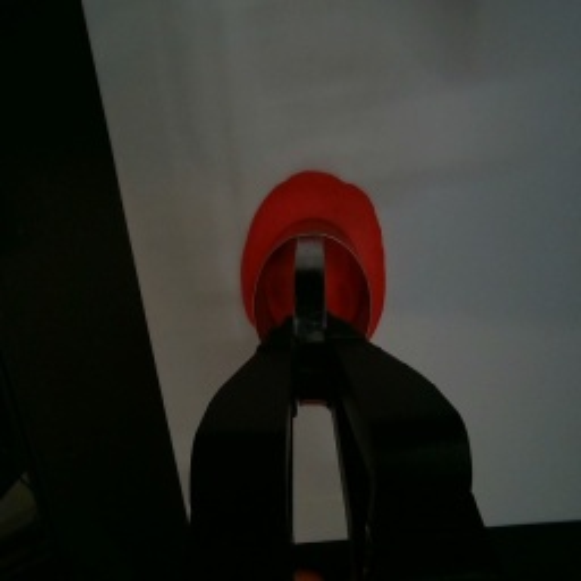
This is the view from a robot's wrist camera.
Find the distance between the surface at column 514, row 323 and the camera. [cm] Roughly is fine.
22cm.
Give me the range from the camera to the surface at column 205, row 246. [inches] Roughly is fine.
9in.
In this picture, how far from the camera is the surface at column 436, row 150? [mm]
202mm.
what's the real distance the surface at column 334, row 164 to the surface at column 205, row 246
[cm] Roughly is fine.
9cm.
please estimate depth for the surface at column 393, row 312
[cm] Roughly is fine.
22cm.
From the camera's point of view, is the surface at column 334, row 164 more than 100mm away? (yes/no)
Yes.
